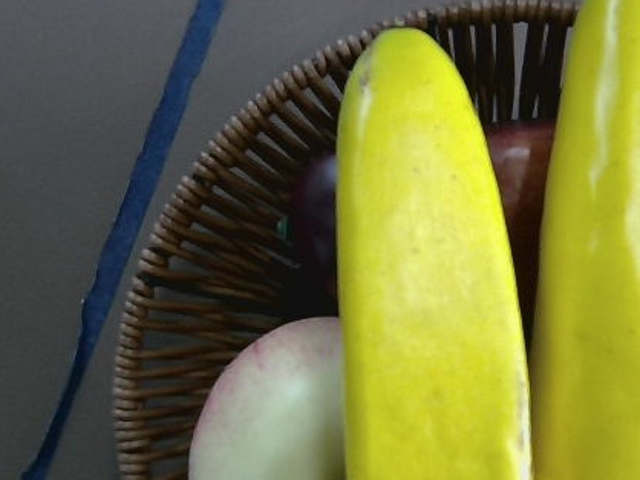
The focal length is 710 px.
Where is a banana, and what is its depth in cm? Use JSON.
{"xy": [437, 411], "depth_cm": 12.9}
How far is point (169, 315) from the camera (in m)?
0.218
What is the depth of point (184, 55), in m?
0.249
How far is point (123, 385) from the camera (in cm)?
20.9
